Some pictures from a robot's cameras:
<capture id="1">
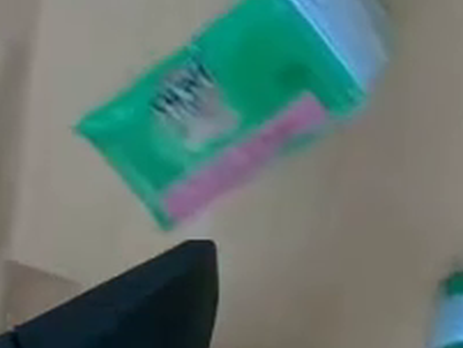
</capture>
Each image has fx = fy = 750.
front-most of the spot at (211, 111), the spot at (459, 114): the spot at (211, 111)
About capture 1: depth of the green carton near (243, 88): 0.191 meters
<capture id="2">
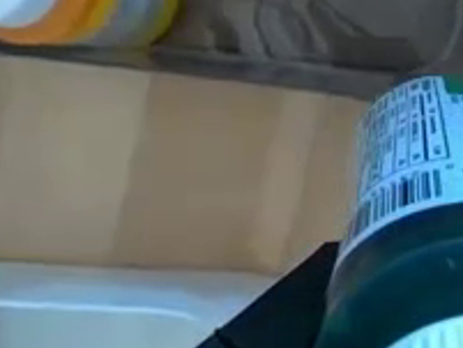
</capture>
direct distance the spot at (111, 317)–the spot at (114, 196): 0.043 meters
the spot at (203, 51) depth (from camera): 0.265 meters
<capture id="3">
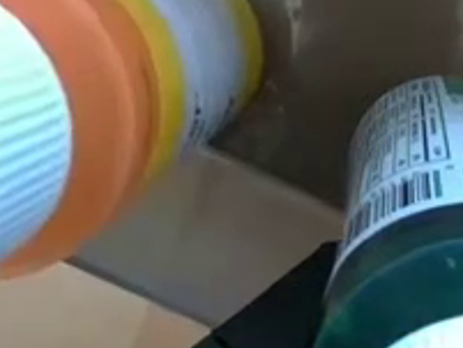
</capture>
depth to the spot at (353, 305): 0.067 meters
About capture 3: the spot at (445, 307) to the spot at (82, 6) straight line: 0.047 meters
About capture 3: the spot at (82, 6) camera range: 0.079 meters
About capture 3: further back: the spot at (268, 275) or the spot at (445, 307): the spot at (268, 275)
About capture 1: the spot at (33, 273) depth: 0.387 meters
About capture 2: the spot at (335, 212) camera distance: 0.265 meters
